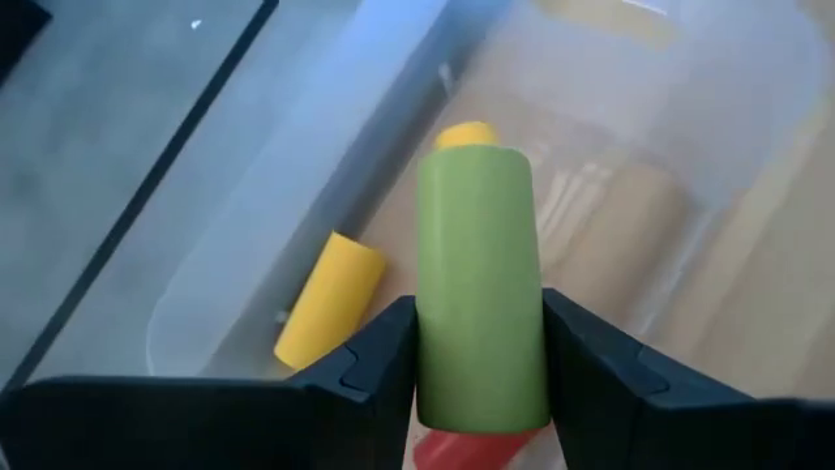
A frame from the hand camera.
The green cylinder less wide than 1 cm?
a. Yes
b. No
b.
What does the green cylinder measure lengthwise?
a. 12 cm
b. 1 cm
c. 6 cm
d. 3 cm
c.
